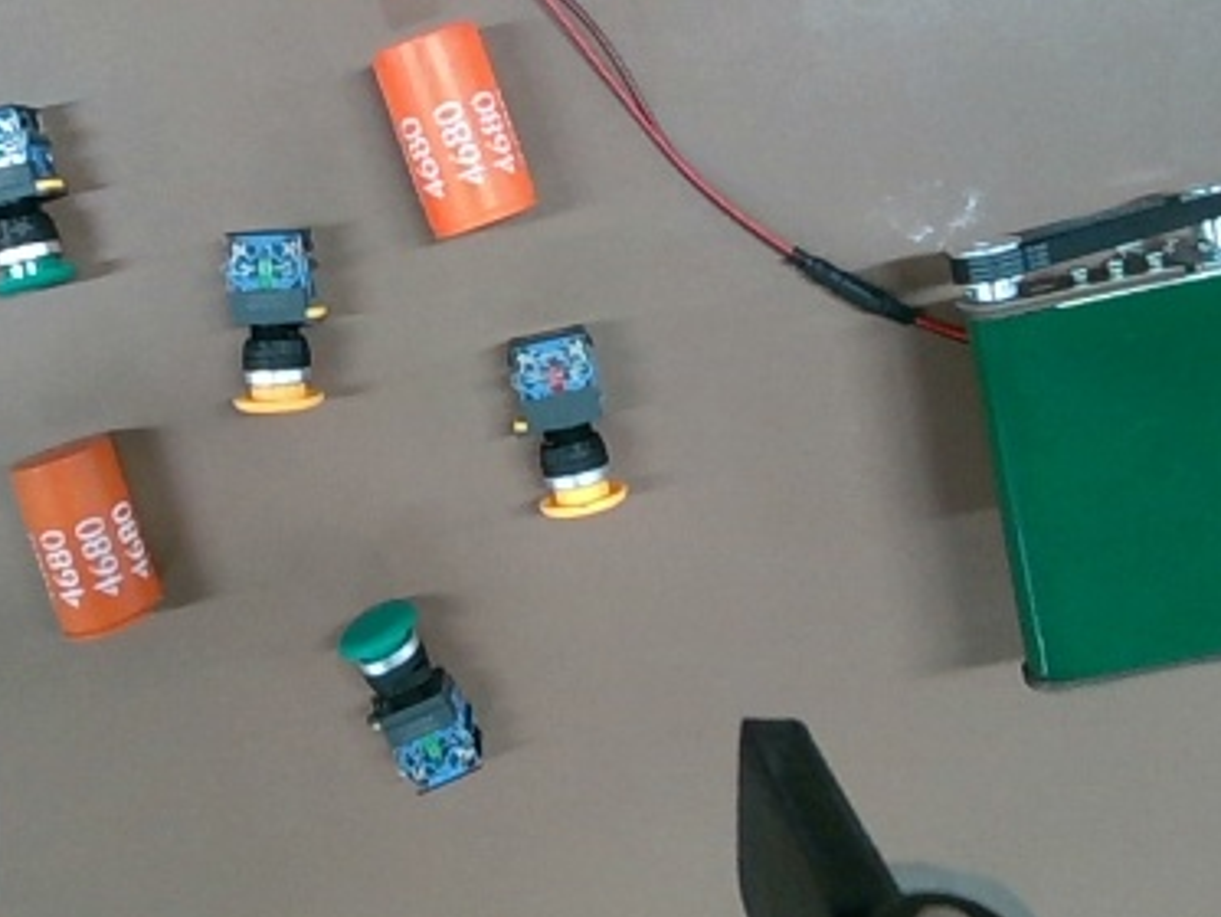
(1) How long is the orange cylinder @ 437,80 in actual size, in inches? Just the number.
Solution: 3.1
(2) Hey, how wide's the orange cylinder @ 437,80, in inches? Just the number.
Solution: 1.8
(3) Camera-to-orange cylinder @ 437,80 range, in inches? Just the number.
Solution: 20.0
